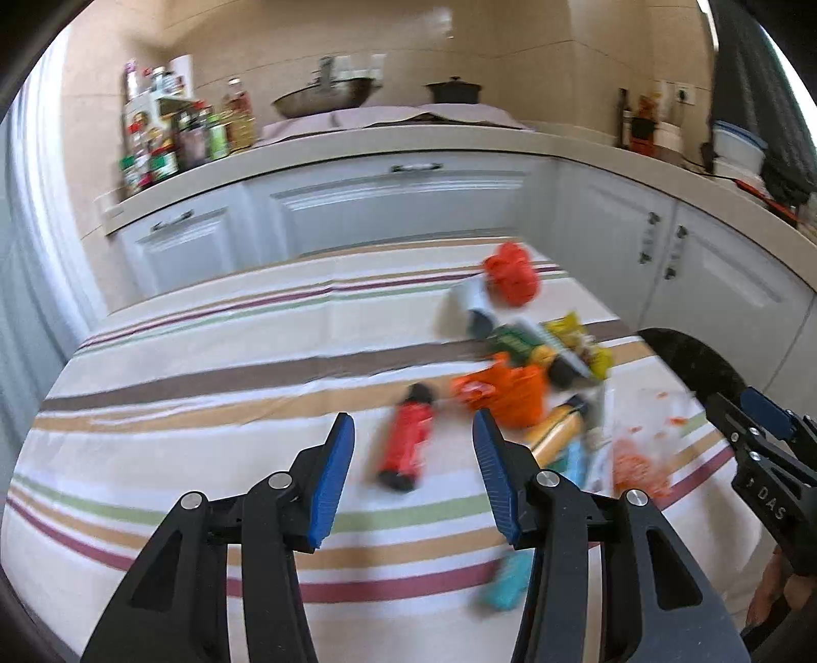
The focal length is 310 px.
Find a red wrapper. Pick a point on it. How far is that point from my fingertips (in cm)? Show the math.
Where the fingertips would meet: pixel (412, 424), depth ≈ 13.1 cm
Red wrapper: pixel (405, 441), depth ≈ 16.9 cm
Ahead = object depth - fingertip depth = 16.9 - 13.1 = 3.8 cm
Right of the fingertips ≈ -0.4 cm
Down from the fingertips ≈ 2.0 cm
Distance = sqrt(ahead^2 + right^2 + down^2) = sqrt(3.8^2 + (-0.4)^2 + 2.0^2) = 4.3 cm
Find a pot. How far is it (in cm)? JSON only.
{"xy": [454, 92], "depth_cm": 74.6}
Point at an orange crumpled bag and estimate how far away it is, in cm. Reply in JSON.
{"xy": [516, 392], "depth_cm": 18.3}
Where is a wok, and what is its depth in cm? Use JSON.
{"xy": [327, 100], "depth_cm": 63.6}
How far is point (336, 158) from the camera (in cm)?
59.4
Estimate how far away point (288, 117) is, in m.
0.692
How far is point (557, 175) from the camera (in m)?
0.732
